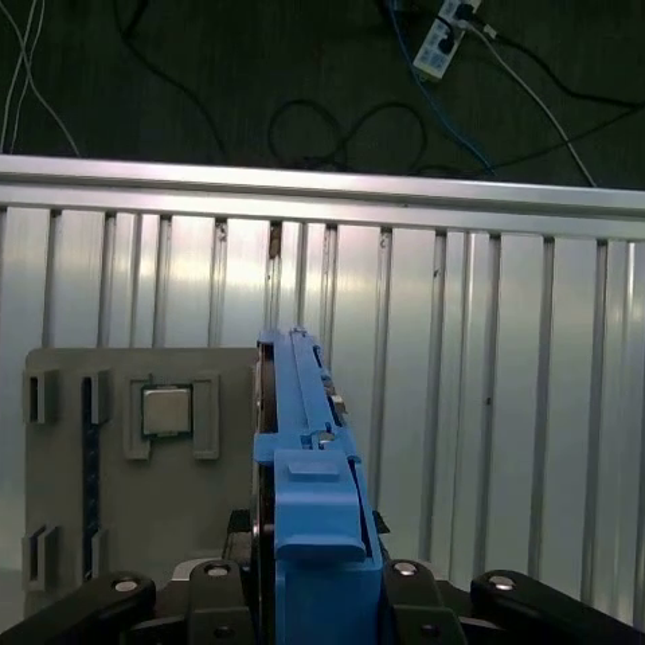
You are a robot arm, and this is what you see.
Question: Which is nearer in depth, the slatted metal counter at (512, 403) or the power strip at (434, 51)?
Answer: The slatted metal counter.

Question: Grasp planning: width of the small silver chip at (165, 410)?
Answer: Roughly 1.3 inches.

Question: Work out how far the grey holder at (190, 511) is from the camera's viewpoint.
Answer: Roughly 14.6 inches.

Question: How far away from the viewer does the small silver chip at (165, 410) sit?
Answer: Roughly 14.4 inches.

